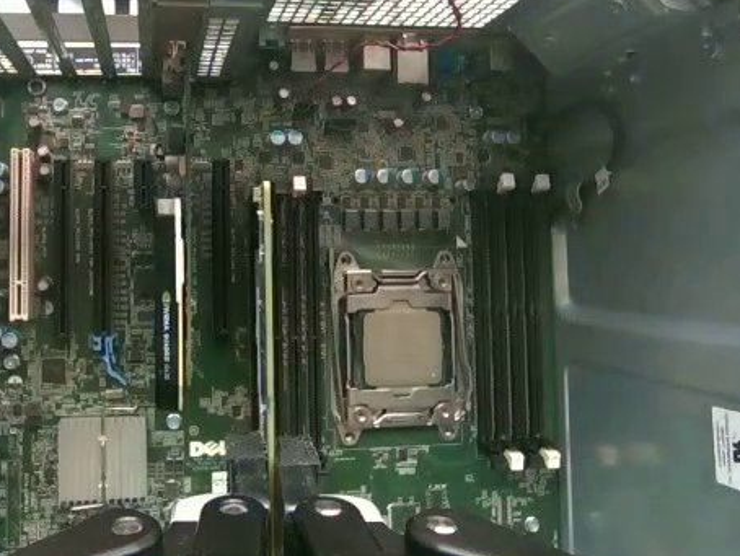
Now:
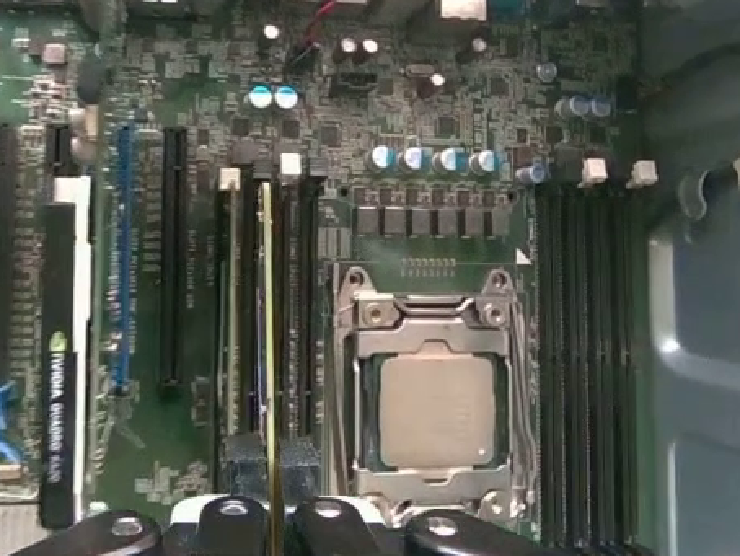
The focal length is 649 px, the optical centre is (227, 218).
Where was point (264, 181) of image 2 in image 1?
[283, 195]
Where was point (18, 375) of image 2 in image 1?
[120, 329]
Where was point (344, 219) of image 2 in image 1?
[336, 219]
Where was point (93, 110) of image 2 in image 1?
[182, 158]
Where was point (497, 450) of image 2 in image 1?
[445, 375]
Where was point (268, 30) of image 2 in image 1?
[281, 92]
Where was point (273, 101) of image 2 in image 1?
[286, 140]
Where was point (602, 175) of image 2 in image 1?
[511, 185]
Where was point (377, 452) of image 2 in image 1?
[362, 376]
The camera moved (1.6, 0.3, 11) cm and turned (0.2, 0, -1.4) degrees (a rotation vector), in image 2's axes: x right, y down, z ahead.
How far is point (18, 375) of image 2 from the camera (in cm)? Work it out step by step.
Match in image 1: (120, 329)
Lens distortion: small
With the camera's turn undone = (120, 329) rotated by (-0.2, 0, 1.4) degrees = (117, 329)
Parallax in x = 117 - 18 = 99 px
Pixels from centre = 117 - 227 = -110 px
Depth = (focal length × move right - pixels from centre × move ahead) / parallax = (649 × 1.6 - (-110) × 11) / 99 = (1038.4 - (-1210)) / 99 = 2248.4 / 99 = 22.7 cm
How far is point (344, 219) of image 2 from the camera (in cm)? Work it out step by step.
Match in image 1: (336, 219)
Lens distortion: small
With the camera's turn undone = (336, 219) rotated by (-0.2, 0, 1.4) degrees = (336, 224)
Parallax in x = 336 - 344 = -8 px, too small to triangulate
Depth by eye ≈ 24.1 cm
